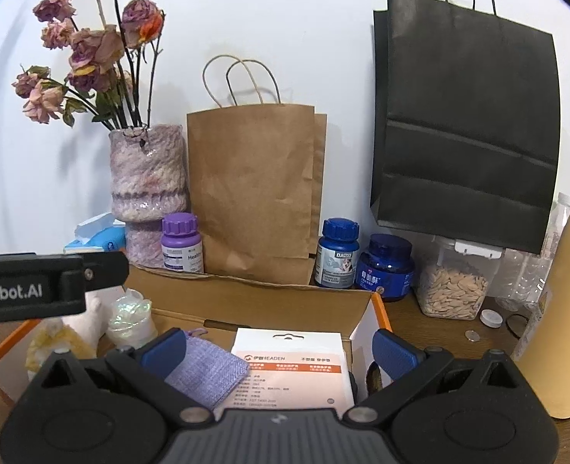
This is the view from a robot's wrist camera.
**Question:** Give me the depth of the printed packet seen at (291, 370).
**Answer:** 19.3 centimetres

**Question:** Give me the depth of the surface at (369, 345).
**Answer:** 24.4 centimetres

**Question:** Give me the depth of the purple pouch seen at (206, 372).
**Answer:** 18.9 centimetres

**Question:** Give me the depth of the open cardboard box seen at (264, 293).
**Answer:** 29.9 centimetres

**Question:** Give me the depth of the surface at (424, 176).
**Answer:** 30.2 centimetres

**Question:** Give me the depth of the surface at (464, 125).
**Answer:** 27.4 centimetres

